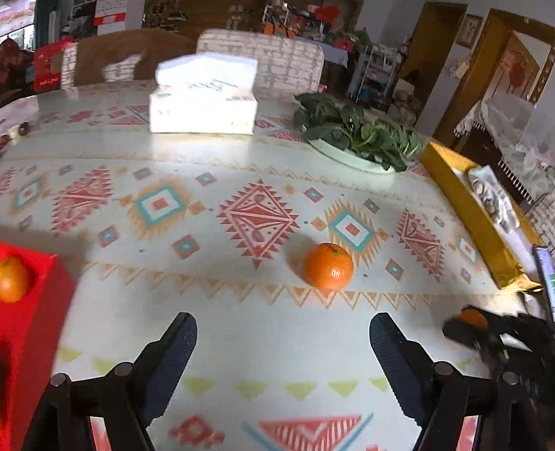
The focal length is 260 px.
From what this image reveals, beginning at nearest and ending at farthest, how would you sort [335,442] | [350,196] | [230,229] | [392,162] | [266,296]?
[335,442]
[266,296]
[230,229]
[350,196]
[392,162]

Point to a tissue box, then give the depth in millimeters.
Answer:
(203, 100), 281 millimeters

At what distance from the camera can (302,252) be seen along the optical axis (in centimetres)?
21.0

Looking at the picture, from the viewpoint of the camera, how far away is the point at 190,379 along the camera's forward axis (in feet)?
0.403

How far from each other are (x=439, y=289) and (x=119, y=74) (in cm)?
94.3

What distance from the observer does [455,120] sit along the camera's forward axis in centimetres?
197.9

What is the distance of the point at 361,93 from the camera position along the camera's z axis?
3.275 meters

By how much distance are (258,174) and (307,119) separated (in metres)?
0.148

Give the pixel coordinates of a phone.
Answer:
[552, 286]

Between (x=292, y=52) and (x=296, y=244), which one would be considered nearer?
(x=296, y=244)

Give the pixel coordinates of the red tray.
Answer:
(36,294)

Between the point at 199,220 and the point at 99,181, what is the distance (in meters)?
0.129

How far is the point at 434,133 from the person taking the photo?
232.0 centimetres

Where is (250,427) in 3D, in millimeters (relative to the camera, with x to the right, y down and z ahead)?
(-16, 112, 110)

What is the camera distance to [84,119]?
12.38 inches

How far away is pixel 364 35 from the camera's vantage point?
332.5 centimetres

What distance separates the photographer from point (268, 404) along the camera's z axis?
0.122 metres

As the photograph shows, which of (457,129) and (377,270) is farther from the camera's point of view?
(457,129)

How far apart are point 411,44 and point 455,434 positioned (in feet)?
13.549

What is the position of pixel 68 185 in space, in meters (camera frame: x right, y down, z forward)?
(-0.224, -0.048, 0.206)
